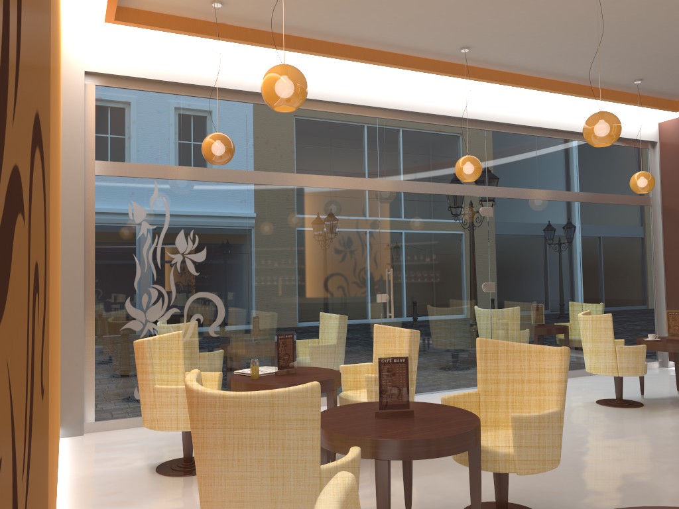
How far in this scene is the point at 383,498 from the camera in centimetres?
268

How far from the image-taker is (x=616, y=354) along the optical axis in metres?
6.24

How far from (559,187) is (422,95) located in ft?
8.34

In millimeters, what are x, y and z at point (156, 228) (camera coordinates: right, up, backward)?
(-1865, 267, -6004)

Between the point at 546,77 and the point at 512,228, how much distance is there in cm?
200

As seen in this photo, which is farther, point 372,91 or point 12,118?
point 372,91

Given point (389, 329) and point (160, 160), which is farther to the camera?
point (160, 160)

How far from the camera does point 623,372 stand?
6.21m

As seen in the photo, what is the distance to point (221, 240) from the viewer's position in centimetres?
628

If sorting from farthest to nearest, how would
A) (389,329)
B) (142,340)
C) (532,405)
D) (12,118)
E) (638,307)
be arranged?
(638,307), (389,329), (142,340), (532,405), (12,118)

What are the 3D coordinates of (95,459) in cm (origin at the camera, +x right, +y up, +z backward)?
(-198, -166, -477)

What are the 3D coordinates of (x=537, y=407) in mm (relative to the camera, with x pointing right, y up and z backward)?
(1218, -945, -3619)

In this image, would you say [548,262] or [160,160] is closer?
[160,160]

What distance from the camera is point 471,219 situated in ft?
25.2

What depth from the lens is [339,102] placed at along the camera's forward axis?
6.86 meters

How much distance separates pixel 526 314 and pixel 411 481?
16.5ft

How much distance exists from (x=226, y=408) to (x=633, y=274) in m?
8.26

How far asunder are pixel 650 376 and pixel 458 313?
3.07 metres

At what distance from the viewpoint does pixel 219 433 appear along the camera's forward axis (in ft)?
7.47

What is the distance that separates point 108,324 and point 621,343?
5636 millimetres

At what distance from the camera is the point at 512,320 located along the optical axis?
7.88 meters

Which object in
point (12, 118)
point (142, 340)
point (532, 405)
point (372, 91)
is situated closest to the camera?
point (12, 118)

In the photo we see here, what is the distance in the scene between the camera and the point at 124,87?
5938mm
